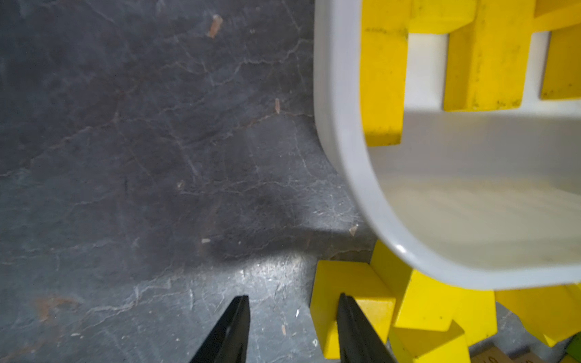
Operator: How far does the surface at [470, 49] sit from the yellow cube @ [346, 286] (metres)? Digits only.
Robot: 0.112
Operator: Of the surface at [290, 349] and the surface at [89, 241], which has the smaller depth?
Robot: surface at [89, 241]
Operator: What's the distance to the yellow cube @ [346, 286] from the camera position (metres)? Digits only.
Robot: 0.105
Operator: How much is the distance from the surface at [290, 349] to the surface at [120, 331] (metres)? Digits only.
Robot: 0.088
Operator: Is the surface at [518, 168] further back in the scene than the surface at [25, 347]?
Robot: Yes
